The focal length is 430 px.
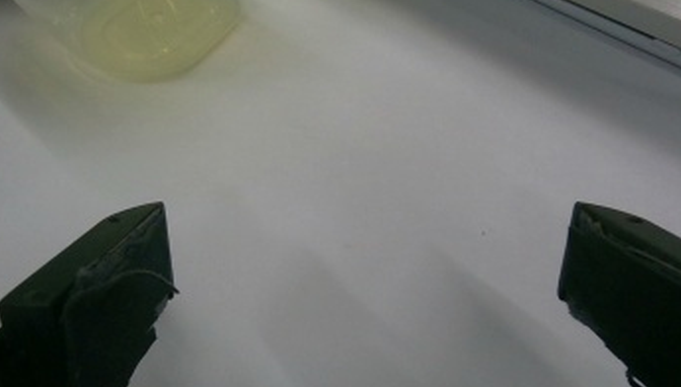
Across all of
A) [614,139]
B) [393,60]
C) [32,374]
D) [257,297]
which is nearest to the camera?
[32,374]

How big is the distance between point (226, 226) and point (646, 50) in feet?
0.553

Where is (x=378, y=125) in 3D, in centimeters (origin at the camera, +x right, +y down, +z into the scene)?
(1.3, -2.4, 15.4)

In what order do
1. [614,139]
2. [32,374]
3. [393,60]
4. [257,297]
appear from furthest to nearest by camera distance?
[393,60]
[614,139]
[257,297]
[32,374]

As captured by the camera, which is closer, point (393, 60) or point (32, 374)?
point (32, 374)

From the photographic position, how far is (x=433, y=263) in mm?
127

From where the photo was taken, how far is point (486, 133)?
15.1 centimetres

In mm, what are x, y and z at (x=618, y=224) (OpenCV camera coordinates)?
(50, 6, 79)

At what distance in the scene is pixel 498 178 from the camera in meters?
0.142

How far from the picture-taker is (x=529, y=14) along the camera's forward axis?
18.0 cm

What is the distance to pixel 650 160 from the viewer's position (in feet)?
0.472

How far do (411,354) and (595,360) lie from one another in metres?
0.048

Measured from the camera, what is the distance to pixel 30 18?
0.628 feet

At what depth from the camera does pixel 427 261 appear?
0.128 m

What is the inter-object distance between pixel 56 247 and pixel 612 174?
182mm

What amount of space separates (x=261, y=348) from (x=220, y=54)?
0.389 feet

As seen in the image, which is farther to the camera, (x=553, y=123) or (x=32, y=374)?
(x=553, y=123)

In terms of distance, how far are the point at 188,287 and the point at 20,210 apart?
0.228ft

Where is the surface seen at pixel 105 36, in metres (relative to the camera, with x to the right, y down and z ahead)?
(-0.103, -0.069, 0.184)

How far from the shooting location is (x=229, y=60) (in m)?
0.172

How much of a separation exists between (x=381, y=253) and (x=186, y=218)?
0.208 ft

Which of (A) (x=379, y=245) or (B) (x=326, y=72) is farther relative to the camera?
(B) (x=326, y=72)

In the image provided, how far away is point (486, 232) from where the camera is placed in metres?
0.132
